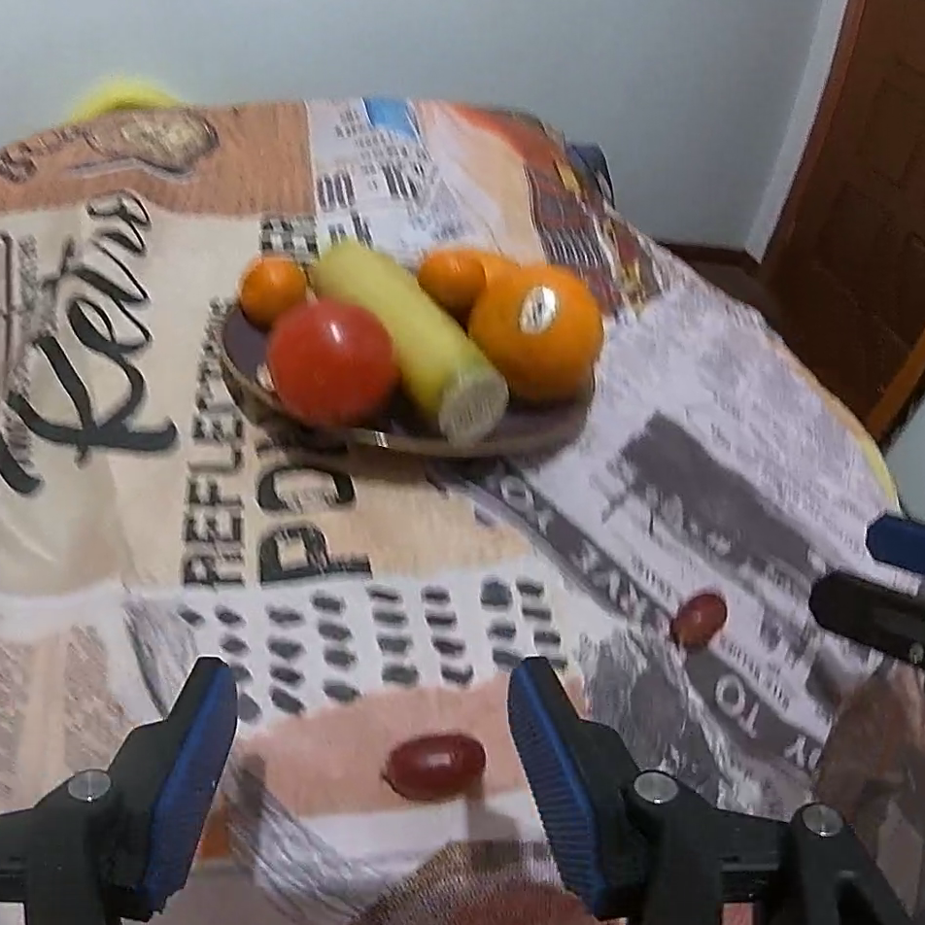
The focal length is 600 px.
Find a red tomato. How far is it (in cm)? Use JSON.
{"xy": [327, 354], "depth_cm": 21.0}
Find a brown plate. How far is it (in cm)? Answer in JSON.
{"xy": [532, 428], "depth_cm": 26.4}
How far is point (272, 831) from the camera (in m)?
0.152
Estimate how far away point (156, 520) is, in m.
0.224
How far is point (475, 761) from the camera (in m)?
0.164
